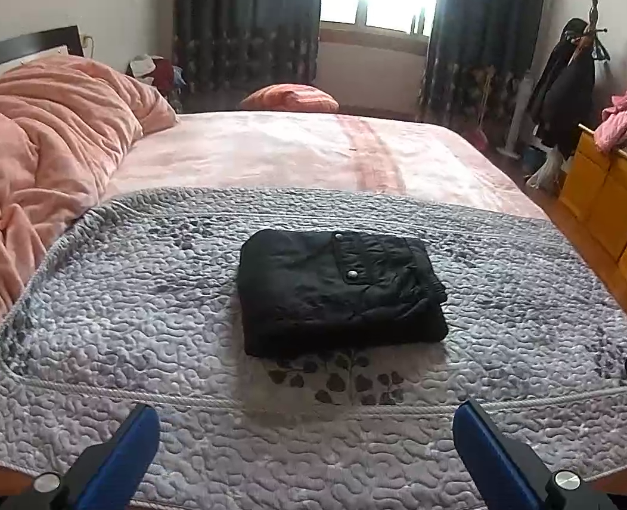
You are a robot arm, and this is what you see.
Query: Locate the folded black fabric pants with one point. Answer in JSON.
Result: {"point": [340, 290]}
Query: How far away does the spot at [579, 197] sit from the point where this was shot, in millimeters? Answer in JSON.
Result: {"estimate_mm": 2202}
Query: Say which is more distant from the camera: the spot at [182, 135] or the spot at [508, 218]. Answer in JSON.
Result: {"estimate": "spot at [182, 135]"}
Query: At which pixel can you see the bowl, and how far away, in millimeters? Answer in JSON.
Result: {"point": null, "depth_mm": null}
